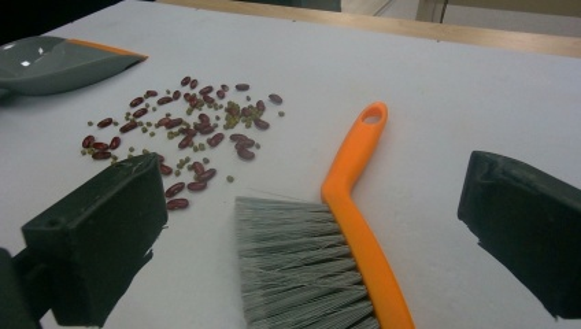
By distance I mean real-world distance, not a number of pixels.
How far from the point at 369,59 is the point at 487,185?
0.30 m

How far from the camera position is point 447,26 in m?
0.42

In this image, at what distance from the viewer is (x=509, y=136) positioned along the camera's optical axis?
23.6cm

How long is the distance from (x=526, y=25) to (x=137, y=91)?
1.51 m

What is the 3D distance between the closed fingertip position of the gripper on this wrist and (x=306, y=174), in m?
0.12

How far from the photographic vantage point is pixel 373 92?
295 mm

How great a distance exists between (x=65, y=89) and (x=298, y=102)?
282 mm

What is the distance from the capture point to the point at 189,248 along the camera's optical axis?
193mm

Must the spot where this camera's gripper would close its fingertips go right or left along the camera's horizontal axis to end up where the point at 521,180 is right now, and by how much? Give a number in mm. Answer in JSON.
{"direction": "right", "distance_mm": 44}

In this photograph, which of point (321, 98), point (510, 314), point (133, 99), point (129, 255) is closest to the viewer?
point (129, 255)

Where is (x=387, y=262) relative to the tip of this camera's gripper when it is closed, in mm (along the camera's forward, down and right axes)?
(46, 46, 43)

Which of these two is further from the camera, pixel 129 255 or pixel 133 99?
pixel 133 99

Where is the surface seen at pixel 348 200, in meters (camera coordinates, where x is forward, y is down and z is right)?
(0.189, 0.023, 0.037)

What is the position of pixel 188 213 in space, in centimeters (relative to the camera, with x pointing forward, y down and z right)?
(21.4, 3.5, -7.3)

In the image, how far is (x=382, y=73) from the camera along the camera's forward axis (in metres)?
0.32

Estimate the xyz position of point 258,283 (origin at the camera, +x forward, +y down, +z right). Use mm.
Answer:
(165, 66, -18)

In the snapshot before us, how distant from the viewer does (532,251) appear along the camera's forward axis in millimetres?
65

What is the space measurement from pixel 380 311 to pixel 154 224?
4.58 inches

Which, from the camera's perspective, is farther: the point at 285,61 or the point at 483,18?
the point at 483,18

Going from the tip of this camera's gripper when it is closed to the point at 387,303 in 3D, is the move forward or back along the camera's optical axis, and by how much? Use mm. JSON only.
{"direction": "forward", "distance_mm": 31}

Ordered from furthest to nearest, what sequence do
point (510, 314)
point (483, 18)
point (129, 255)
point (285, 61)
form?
point (483, 18) → point (285, 61) → point (510, 314) → point (129, 255)

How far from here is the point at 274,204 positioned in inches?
8.02

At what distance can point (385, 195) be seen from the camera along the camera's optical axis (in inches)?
8.20

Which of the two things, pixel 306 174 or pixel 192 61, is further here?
pixel 192 61

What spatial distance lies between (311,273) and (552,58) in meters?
0.35

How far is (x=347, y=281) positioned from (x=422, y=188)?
0.09m

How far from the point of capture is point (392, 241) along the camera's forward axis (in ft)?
0.60
